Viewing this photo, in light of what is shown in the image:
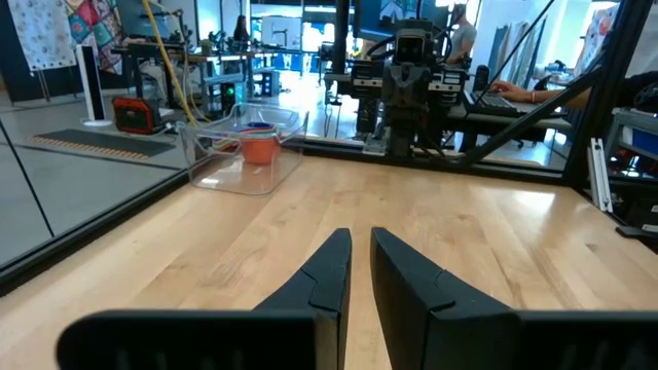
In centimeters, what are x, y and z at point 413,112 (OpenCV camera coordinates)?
(17.2, -15.9, 69.9)

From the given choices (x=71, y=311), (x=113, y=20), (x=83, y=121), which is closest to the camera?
(x=71, y=311)

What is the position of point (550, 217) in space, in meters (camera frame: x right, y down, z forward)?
(0.358, 0.048, 0.540)

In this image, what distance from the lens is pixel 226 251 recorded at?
40.4 cm

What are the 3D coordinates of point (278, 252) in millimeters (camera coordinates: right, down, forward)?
(-66, 79, 408)

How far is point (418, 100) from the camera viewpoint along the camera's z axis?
524mm

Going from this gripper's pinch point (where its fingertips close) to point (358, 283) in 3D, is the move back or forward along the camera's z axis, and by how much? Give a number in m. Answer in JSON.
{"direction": "forward", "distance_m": 0.251}

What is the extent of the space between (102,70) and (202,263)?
5.68 metres

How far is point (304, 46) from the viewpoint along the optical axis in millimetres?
4540

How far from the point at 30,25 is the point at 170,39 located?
93.48 inches

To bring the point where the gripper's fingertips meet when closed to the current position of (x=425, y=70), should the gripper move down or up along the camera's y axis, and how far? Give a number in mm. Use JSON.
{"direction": "up", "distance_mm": 199}

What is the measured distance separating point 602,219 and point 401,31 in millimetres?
458

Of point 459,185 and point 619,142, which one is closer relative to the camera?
point 459,185

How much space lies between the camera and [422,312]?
0.06m

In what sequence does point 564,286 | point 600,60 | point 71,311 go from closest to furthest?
1. point 71,311
2. point 564,286
3. point 600,60

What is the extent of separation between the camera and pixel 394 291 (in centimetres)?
8.0

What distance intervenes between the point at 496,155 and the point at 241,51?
4.39 meters

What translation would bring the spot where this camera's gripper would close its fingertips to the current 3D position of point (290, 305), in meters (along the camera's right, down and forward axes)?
(-0.017, 0.002, -0.050)

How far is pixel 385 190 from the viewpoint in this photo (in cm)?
60.3

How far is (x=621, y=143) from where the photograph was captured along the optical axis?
3.03m

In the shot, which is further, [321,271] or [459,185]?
[459,185]

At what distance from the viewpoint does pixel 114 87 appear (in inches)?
192.76

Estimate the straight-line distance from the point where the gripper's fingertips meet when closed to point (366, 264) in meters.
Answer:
0.29

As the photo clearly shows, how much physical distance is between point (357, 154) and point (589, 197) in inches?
18.13

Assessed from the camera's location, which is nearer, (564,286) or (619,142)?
(564,286)

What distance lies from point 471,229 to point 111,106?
17.112ft

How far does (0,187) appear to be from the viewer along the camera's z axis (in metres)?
2.37
